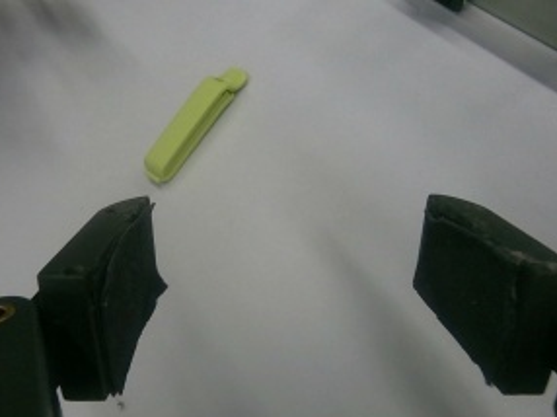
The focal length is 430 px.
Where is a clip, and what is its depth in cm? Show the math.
Pixel: (191, 125)
Opposite edges: (148, 178), (236, 66)
Size in pixels = √((236 - 148)² + (178 - 66)²) = 142 px
True size ≈ 7.0 cm
Depth = focal length × true size / size in pixels = 430 × 7.0 / 142 = 21.2 cm
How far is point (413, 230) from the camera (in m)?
0.157
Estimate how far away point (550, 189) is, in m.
0.147
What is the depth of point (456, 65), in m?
0.175
